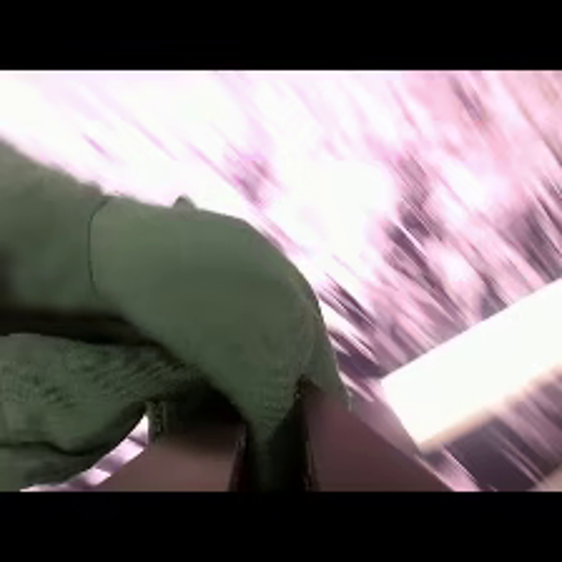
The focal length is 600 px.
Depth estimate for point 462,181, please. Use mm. Roughly 669 mm from the viewpoint.
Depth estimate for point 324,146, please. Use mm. Roughly 649 mm from the viewpoint.
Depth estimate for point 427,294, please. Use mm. Roughly 597 mm from the viewpoint.
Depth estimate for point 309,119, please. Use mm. Roughly 658 mm from the viewpoint.
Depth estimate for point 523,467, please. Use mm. Roughly 549 mm from the viewpoint.
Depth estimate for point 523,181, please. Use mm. Roughly 689 mm from the viewpoint.
